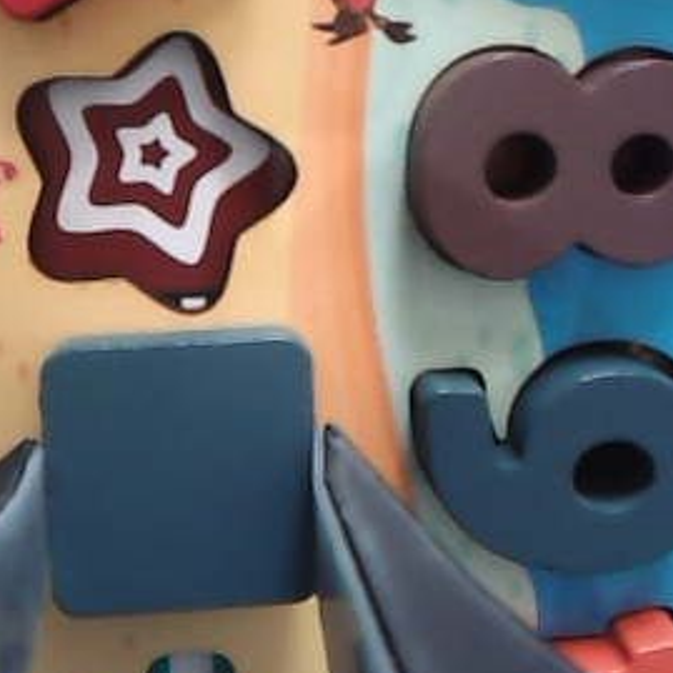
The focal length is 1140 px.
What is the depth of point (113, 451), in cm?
13.4
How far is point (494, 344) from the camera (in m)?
0.15
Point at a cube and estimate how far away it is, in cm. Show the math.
Pixel: (178, 466)
Endpoints: (172, 333), (187, 610)
Span in the image = √((187 - 172)² + (610 - 333)²) = 277 px
Physical span ≈ 3.3 cm
Depth = focal length · physical span / span in the image = 1140 · 3.3 / 277 = 13.6 cm
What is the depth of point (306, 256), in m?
0.14
